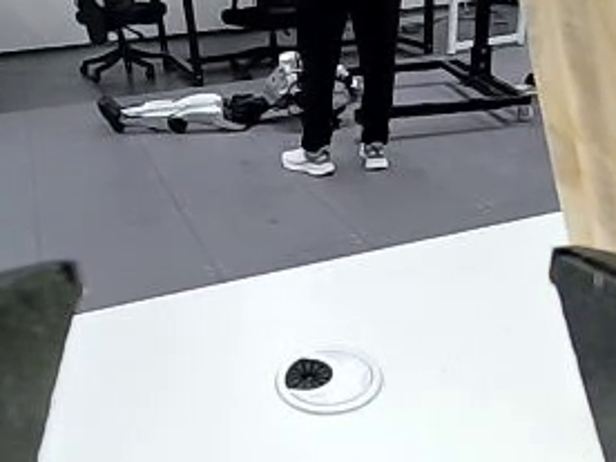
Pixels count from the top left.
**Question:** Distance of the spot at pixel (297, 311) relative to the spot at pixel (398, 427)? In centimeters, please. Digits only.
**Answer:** 12

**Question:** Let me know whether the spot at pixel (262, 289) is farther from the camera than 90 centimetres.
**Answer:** no

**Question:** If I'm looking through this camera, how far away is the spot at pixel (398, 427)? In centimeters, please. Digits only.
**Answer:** 37

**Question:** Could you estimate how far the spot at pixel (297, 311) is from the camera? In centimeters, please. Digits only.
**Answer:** 46

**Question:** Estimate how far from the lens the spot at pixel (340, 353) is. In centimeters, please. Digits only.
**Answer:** 42

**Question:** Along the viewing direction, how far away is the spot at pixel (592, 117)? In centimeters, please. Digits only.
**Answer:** 17

